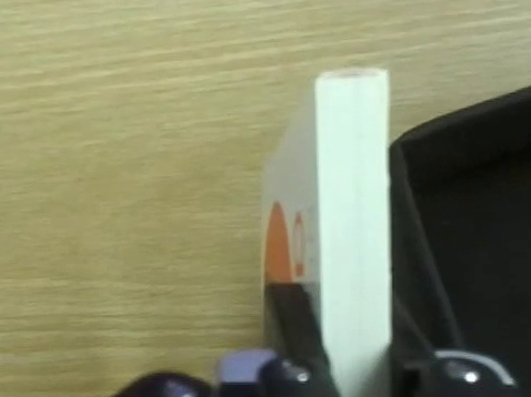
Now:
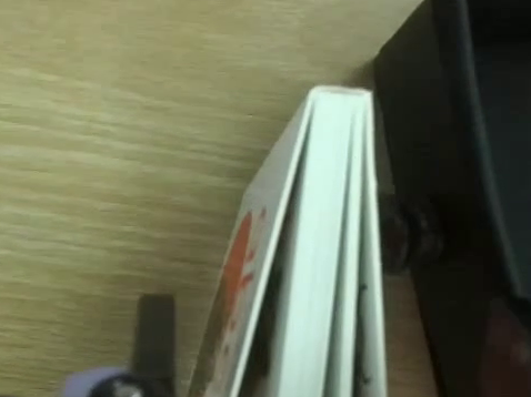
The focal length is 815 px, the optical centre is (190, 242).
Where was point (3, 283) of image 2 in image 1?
out of view
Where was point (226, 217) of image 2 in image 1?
hidden
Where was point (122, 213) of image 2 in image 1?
out of view
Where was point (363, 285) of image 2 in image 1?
moved
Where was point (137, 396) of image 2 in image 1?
on the gripper
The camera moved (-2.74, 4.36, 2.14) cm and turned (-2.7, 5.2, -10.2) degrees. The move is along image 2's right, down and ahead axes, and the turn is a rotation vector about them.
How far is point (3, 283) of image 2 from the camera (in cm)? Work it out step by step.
Same point in image 1: out of view, so can't triangulate
Depth ≈ 24.9 cm
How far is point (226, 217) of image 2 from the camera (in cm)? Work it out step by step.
Same point in image 1: hidden, so can't triangulate
Depth ≈ 25.9 cm
